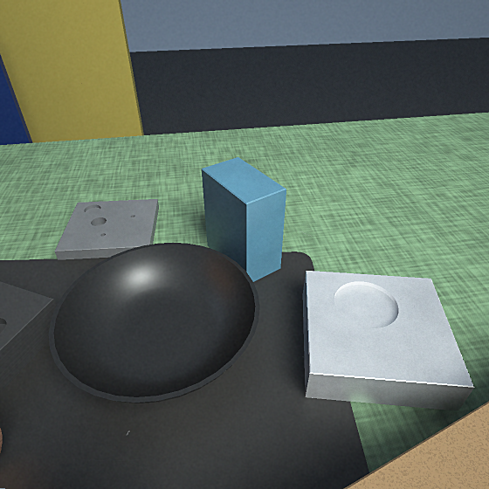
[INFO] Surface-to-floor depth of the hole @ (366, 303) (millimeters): 3 millimetres
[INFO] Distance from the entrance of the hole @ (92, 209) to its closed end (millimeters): 3 millimetres
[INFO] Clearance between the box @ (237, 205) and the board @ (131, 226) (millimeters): 50 millimetres
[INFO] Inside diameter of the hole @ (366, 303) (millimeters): 43 millimetres
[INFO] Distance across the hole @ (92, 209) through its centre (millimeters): 16 millimetres
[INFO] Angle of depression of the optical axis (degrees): 39 deg
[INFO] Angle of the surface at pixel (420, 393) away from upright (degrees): 0 deg
